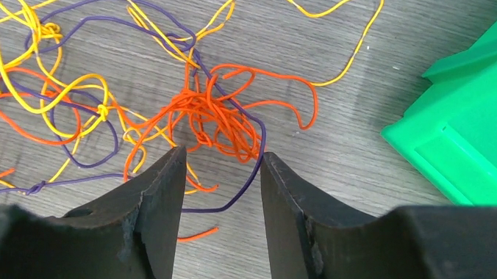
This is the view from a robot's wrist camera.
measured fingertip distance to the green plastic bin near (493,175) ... 131 mm.
